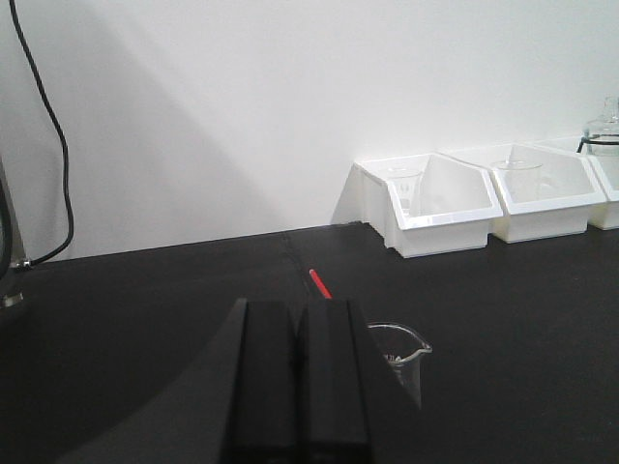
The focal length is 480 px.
Depth check: is pixel (275, 386) in front of pixel (259, 166) from the camera's point of view? yes
Depth to pixel (580, 119), please. No need to be exact. 36 in
As seen in the photo, which lies farther from the camera: pixel (415, 284) or pixel (530, 424)? pixel (415, 284)
I'd like to know the distance between pixel (259, 166) and pixel (275, 386). No need to be exact. 30 in
depth of pixel (278, 203)
No need to be exact. 34 in
What's the depth to pixel (40, 266)? No need to be exact. 31 in
